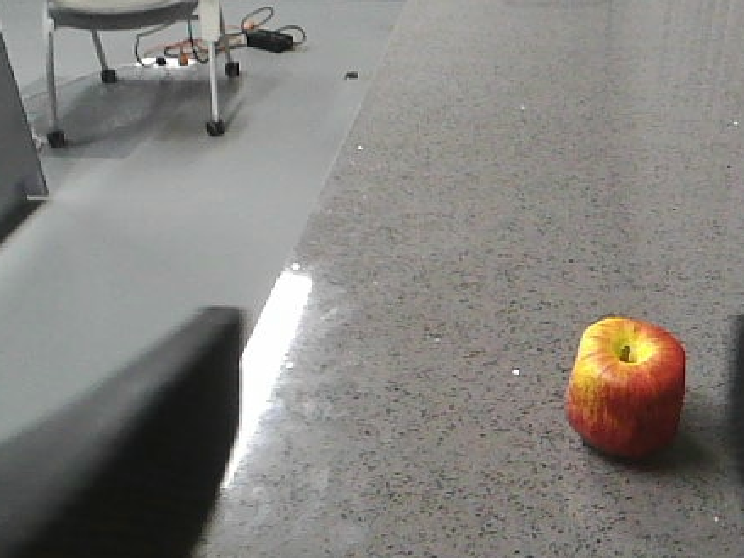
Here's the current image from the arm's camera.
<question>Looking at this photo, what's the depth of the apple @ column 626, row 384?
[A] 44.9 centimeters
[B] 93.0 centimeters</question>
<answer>[A]</answer>
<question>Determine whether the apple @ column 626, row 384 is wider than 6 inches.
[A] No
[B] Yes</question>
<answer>[A]</answer>
